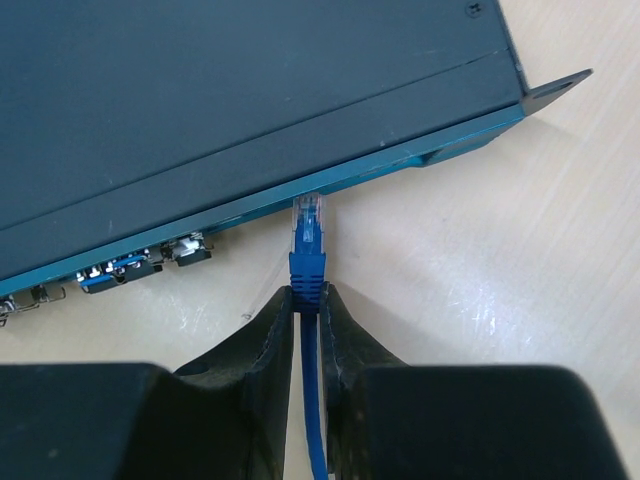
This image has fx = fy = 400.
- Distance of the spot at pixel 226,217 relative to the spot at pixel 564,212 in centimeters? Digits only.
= 13.2
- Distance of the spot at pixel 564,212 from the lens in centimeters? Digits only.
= 15.7
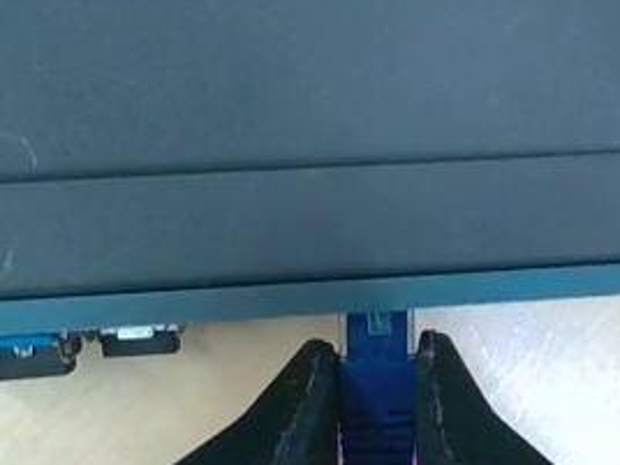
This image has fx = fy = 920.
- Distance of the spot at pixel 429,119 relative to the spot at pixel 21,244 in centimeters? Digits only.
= 5.9
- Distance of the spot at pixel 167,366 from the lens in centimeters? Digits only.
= 17.5
